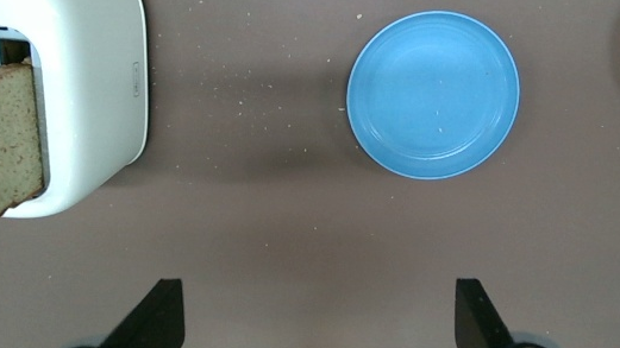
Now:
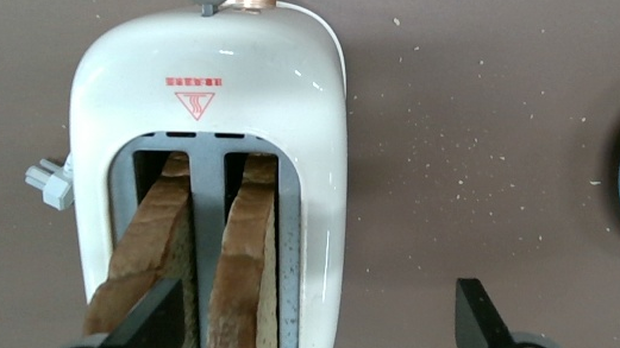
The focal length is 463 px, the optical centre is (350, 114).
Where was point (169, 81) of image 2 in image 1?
out of view
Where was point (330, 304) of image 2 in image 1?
[70, 140]
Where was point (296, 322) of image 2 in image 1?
[48, 149]
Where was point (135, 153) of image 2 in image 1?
out of view
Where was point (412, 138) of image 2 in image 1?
[203, 67]
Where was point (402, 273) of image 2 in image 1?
[204, 171]
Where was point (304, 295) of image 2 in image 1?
[50, 131]
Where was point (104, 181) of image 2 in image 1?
out of view
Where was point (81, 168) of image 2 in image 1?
out of view
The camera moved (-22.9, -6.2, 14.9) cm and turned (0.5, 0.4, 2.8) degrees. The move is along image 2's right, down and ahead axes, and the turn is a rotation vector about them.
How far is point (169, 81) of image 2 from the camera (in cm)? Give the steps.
In image 1: out of view, so can't triangulate
Depth ≈ 19.9 cm
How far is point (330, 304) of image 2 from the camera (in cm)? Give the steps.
In image 1: (70, 140)
Lens distortion: small
With the camera's turn undone = (70, 140) rotated by (-0.5, -0.4, -2.8) degrees = (67, 158)
Shift in x = 67 − 330 = -263 px
Pixels from centre = 67 − 350 = -283 px
Depth = (focal length × move right − pixels from centre × move ahead) ÷ shift = (463 × (-22.9) − (-283) × 14.9) ÷ (-263) = (-10602.7 − (-4216.7)) ÷ (-263) = -6386 ÷ (-263) = 24.3 cm
